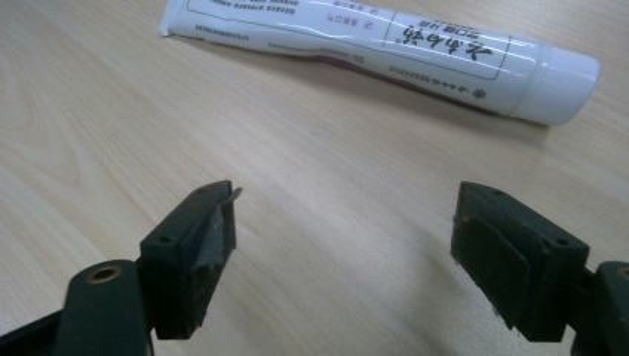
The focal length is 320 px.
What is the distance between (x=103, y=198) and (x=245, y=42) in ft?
0.310

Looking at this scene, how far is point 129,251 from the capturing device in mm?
122

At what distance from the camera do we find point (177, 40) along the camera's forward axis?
174 millimetres

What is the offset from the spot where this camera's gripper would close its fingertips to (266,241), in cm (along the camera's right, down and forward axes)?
(-2.7, 1.7, 0.9)

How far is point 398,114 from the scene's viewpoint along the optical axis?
0.472ft

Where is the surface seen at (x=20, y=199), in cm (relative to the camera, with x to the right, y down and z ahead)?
(-12.4, 0.9, 13.5)

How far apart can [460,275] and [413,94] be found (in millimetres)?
81

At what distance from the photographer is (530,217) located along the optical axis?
2.78 inches

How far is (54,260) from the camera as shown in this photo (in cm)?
12.2

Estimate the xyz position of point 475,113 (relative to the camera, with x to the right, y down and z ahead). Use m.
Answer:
(0.072, -0.028, 0.142)

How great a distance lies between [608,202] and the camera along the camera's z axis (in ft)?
0.396

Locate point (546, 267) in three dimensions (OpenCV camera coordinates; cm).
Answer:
(4.5, 1.7, 6.2)

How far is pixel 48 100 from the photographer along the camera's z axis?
0.159 m

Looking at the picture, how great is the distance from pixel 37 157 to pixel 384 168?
0.504 ft

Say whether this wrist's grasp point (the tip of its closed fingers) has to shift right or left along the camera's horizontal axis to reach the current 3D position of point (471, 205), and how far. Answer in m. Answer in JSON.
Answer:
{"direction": "right", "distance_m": 0.033}

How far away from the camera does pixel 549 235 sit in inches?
2.51

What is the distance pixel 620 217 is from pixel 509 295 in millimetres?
85

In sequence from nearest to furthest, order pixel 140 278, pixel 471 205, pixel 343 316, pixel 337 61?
pixel 140 278, pixel 471 205, pixel 343 316, pixel 337 61

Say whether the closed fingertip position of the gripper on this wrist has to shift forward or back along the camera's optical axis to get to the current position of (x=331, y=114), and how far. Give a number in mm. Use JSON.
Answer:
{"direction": "forward", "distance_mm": 34}

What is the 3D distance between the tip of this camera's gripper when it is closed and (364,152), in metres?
0.032

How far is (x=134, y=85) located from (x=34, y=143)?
2.00 inches

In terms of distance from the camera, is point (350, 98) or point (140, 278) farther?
point (350, 98)

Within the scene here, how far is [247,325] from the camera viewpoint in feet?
0.357

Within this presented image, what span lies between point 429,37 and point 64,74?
0.588 feet

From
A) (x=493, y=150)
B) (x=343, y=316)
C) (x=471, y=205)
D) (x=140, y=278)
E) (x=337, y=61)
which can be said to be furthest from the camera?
(x=337, y=61)

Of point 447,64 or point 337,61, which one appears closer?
point 447,64
